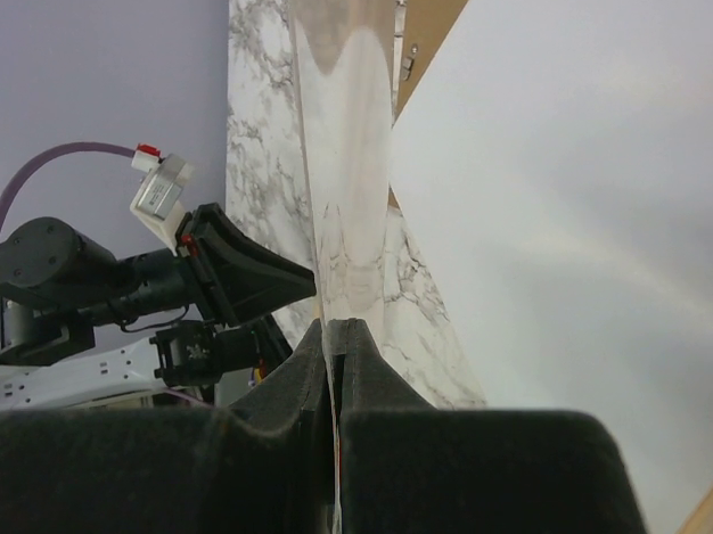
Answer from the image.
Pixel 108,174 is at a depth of 74.1 cm.
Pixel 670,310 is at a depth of 17.5 cm.
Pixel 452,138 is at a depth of 27.2 cm.
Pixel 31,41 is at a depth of 61.8 cm.
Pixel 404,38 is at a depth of 30.2 cm.
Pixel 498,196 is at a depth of 24.6 cm.
